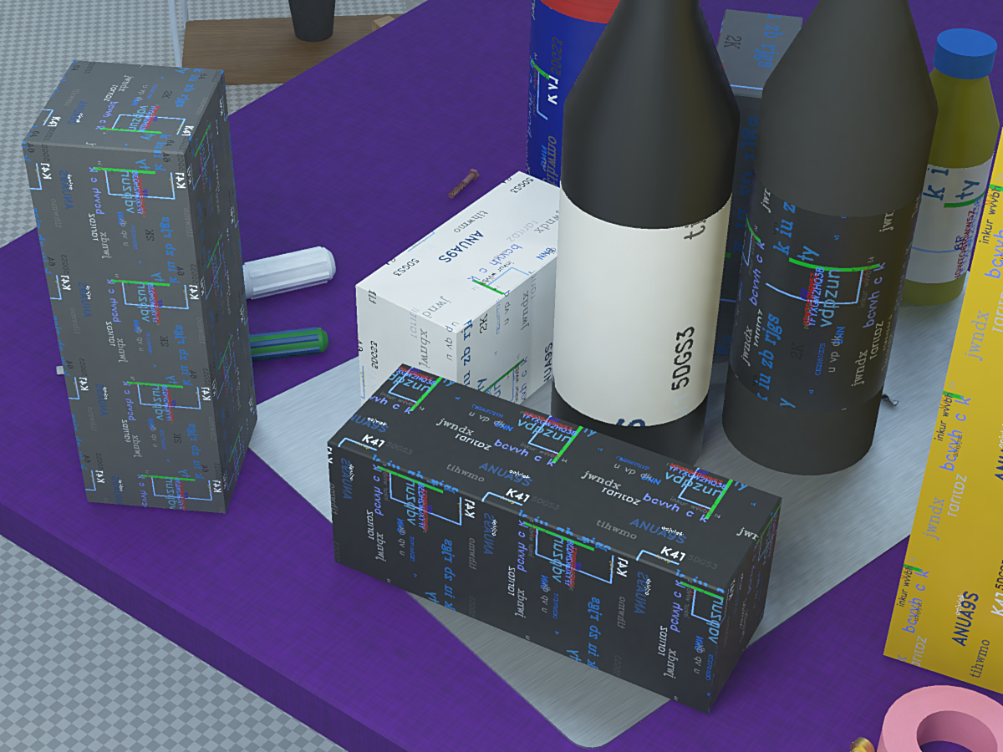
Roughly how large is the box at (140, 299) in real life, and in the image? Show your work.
Actual size ≈ 20.8 cm
Opposite edges: (118, 63), (161, 507)
Size in pixels = √((161 - 118)² + (507 - 63)²) = 446 px
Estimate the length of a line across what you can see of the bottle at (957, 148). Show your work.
Actual size ≈ 15.3 cm
Opposite edges: (938, 304), (973, 30)
Size in pixels = √((973 - 938)² + (304 - 30)²) = 276 px
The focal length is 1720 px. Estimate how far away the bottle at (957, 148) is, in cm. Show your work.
Distance from the camera = focal length × actual size / size in pixels = 1720 × 15.3 / 276 = 95.3 cm
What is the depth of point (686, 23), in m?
0.70
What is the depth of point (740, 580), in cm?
69.1
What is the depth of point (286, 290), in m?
0.95
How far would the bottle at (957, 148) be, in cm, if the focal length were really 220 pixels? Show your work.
Distance from the camera = focal length × actual size / size in pixels = 220 × 15.3 / 276 = 12.2 cm
